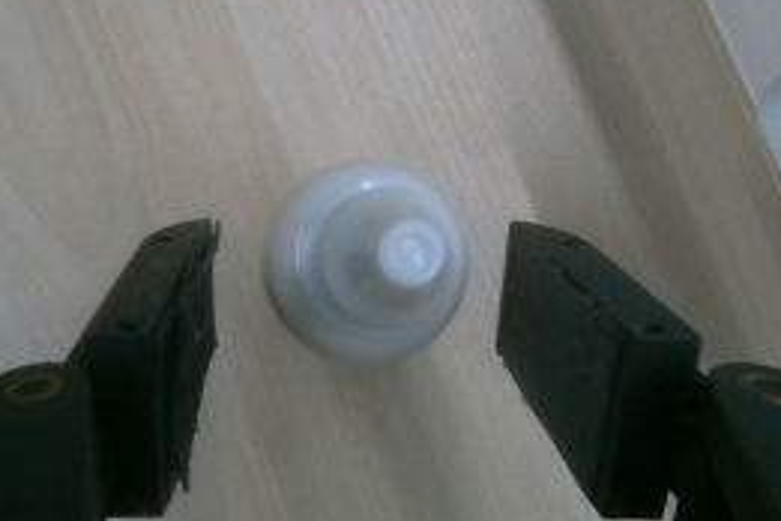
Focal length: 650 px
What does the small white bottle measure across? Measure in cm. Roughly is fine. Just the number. 4
